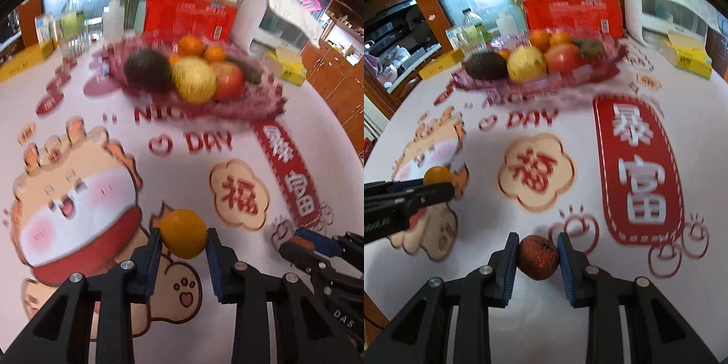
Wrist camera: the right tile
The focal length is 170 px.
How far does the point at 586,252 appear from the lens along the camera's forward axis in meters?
0.134

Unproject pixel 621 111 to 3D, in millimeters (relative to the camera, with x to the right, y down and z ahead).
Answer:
(101, -96, 201)

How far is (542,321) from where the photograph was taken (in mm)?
111

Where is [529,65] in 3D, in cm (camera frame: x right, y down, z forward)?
(-2.0, -16.0, 19.3)

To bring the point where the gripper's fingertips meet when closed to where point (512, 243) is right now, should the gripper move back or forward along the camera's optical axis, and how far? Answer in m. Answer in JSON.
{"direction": "back", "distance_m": 0.026}

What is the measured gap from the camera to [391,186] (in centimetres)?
11.8

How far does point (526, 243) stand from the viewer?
0.105 meters

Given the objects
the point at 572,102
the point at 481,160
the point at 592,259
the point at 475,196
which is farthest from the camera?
the point at 572,102

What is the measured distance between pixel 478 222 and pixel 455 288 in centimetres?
11.0

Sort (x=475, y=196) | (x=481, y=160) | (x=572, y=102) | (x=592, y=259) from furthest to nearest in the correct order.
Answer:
(x=572, y=102) > (x=481, y=160) > (x=475, y=196) > (x=592, y=259)

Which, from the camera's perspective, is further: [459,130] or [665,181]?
[459,130]

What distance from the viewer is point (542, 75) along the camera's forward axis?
210 mm

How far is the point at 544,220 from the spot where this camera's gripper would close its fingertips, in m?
0.029

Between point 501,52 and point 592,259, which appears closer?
point 592,259

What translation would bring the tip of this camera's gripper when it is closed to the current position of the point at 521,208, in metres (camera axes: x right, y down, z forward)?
(-0.019, -0.019, 0.036)

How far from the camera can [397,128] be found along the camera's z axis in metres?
0.325

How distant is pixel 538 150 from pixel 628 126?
11.7 centimetres

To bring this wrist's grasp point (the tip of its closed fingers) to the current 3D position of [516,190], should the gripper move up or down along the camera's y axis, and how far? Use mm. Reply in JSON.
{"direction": "up", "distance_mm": 36}

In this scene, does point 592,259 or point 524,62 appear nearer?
point 592,259

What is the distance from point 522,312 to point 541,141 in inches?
7.07

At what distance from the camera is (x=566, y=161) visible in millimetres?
178

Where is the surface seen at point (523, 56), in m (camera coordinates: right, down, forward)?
(-0.030, -0.177, 0.191)

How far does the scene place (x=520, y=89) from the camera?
6.10 inches

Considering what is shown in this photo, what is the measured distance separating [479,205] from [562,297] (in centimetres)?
12.3

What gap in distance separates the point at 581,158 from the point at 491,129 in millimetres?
131

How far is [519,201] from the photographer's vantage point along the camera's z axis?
166mm

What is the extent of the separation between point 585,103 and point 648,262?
0.207m
